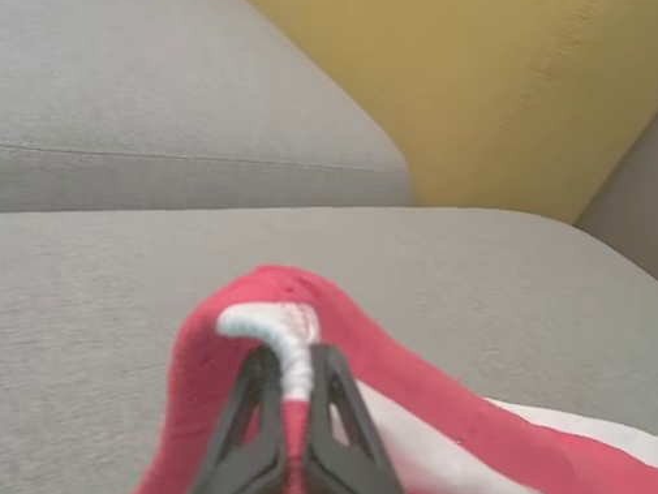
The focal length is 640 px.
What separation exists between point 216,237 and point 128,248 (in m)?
0.06

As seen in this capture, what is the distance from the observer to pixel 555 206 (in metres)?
0.93

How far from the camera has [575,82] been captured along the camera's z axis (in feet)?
2.52

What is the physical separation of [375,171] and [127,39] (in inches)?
11.81

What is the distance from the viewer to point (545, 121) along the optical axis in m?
0.79

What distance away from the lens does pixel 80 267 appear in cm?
32.9

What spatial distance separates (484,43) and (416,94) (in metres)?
0.11

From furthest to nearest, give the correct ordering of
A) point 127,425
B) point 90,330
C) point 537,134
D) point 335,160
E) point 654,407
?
point 537,134, point 335,160, point 654,407, point 90,330, point 127,425

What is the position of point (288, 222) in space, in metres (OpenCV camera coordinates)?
(-0.029, -0.017, 0.464)

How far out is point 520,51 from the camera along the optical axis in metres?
0.77

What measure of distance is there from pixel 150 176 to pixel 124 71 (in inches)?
4.53

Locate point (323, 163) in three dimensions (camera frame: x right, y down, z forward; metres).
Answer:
(-0.006, -0.087, 0.687)

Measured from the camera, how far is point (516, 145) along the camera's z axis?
0.81 meters

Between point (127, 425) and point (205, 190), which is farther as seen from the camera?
point (205, 190)

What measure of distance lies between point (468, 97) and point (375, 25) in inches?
7.57

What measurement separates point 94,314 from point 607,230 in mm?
882

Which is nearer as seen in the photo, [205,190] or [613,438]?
[613,438]

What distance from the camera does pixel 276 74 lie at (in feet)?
2.51

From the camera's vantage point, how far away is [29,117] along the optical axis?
0.50 metres

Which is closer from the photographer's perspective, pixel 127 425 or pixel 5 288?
pixel 127 425

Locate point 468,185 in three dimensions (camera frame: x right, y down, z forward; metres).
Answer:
(0.176, -0.076, 0.831)

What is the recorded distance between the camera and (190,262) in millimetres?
369

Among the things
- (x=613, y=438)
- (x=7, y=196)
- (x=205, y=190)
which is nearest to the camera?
(x=613, y=438)
